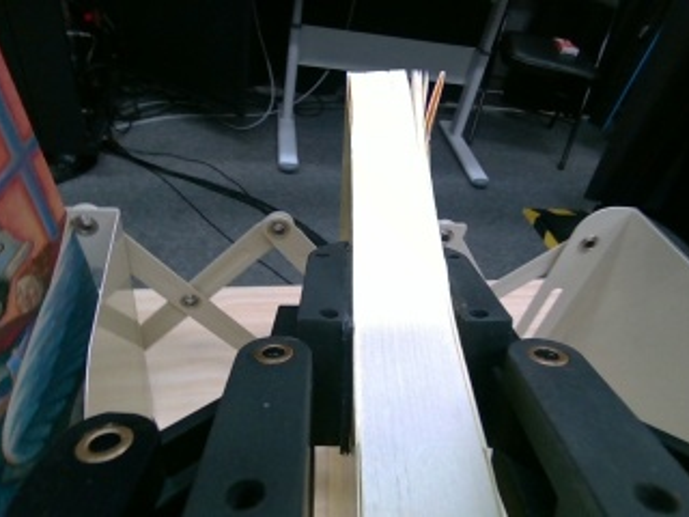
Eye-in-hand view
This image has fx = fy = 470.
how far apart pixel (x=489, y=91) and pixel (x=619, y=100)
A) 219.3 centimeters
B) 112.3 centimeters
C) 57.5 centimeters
C)
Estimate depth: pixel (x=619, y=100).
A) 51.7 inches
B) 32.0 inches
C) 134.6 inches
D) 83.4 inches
D)
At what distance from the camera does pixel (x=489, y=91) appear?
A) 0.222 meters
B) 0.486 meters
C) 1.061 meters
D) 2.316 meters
D)
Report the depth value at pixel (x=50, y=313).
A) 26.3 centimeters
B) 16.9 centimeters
B)
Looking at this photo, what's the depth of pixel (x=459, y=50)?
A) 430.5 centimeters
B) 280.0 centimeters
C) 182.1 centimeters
C)
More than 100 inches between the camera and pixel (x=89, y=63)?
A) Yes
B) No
B)
